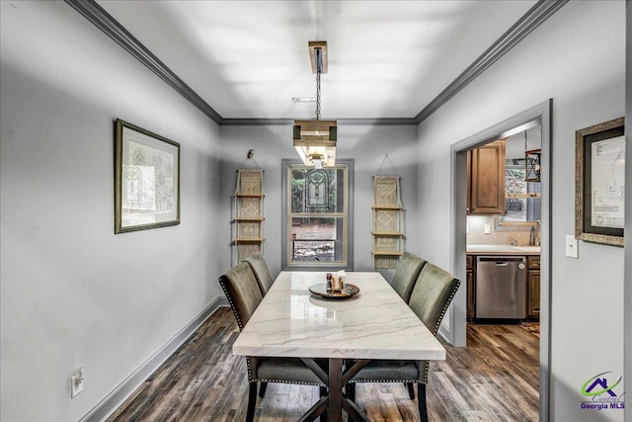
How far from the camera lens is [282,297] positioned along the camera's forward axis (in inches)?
84.3

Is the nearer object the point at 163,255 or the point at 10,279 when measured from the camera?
the point at 10,279

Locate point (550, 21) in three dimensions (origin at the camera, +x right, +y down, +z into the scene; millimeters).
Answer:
(1377, -1113, 1769)

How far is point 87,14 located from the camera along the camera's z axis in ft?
5.83

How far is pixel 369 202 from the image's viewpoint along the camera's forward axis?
4203mm

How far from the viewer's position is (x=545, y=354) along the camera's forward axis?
179 centimetres

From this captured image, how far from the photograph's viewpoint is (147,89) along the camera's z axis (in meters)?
2.45

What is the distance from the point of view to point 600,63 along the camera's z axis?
1.45 meters

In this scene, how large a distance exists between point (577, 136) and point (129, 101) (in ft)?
9.34

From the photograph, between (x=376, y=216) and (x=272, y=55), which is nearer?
(x=272, y=55)

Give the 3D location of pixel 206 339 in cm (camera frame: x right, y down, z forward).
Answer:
(-114, 135, 316)

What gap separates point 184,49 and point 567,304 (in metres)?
3.04

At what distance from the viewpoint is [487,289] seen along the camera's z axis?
11.5ft

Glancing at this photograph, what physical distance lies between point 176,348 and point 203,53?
105 inches

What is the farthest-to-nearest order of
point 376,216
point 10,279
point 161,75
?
point 376,216 > point 161,75 > point 10,279

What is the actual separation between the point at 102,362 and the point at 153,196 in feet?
4.07

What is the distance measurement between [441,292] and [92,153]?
2.31 meters

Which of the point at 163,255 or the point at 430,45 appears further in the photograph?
the point at 163,255

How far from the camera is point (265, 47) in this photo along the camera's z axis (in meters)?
2.27

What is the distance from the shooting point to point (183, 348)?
2.97 metres

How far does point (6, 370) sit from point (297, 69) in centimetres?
263

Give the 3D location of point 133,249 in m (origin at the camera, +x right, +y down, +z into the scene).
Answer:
(-1.37, 0.29, 2.26)

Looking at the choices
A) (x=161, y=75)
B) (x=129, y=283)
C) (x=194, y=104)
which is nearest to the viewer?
(x=129, y=283)
